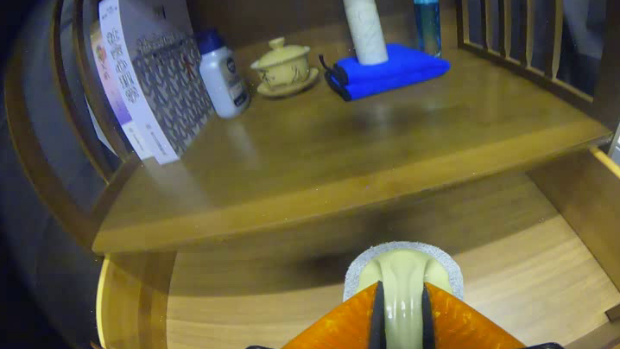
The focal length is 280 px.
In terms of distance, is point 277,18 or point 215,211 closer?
point 215,211

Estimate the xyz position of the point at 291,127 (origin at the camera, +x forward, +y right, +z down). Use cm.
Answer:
(28.9, -2.1, -5.4)

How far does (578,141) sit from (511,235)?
12.4 centimetres

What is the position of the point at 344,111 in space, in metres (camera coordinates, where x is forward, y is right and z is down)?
(0.286, 0.033, -0.074)

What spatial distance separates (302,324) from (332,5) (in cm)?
47.9

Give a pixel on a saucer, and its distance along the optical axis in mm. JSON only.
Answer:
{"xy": [289, 89], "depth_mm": 350}

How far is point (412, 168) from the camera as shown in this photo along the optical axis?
185 millimetres

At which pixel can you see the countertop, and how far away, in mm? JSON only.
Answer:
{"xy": [359, 148], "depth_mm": 224}

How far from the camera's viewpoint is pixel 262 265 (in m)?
0.295

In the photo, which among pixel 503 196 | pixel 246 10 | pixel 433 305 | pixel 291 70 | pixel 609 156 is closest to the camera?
pixel 433 305

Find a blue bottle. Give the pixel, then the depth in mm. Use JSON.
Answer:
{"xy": [427, 16], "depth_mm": 298}

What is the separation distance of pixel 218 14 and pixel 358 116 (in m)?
0.334

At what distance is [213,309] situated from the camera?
0.876ft

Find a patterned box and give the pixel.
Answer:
(148, 70)

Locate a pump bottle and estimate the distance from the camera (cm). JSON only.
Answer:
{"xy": [363, 18], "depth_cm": 31.6}

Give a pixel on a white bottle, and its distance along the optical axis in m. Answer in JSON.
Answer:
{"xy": [223, 74], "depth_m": 0.322}

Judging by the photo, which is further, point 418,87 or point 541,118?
point 418,87

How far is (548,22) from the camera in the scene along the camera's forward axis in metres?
0.174

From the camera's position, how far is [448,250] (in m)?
0.230

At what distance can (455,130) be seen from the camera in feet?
0.676

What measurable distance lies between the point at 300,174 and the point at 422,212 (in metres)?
0.145

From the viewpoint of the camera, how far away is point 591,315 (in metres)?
0.114

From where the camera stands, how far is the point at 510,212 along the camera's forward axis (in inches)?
9.20
